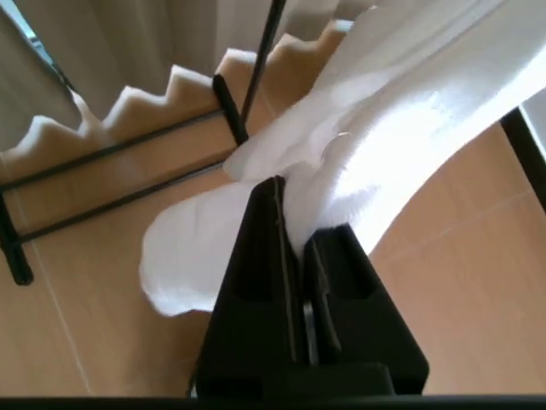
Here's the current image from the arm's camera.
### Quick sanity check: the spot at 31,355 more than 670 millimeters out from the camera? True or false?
true

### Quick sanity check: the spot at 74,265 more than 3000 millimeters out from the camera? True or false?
false

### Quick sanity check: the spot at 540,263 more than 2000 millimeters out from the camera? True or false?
false

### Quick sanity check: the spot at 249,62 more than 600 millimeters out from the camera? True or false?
true

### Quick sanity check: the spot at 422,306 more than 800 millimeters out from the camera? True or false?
true

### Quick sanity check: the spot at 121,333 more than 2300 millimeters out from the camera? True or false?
false

